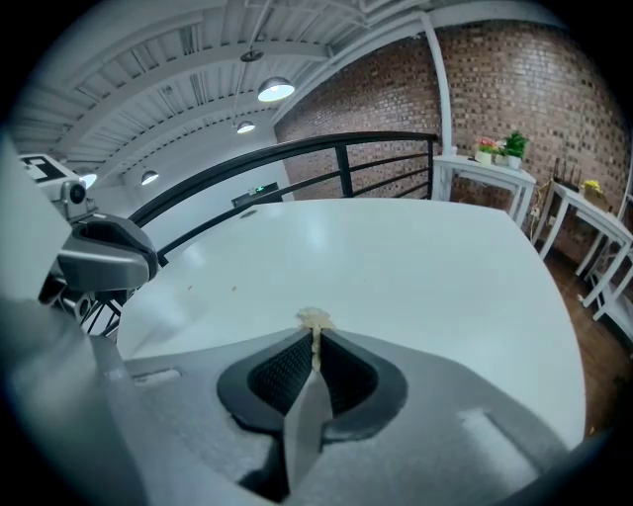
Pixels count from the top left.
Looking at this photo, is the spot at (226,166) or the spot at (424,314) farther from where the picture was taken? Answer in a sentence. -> It would be the spot at (226,166).
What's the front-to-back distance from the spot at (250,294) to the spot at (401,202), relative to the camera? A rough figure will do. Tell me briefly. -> About 11 cm.
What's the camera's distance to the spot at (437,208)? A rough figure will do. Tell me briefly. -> Maybe 23 cm.
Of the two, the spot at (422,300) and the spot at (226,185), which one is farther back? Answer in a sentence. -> That's the spot at (226,185).
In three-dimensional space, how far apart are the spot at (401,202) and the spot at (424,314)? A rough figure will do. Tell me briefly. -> Around 25 cm, point to point.
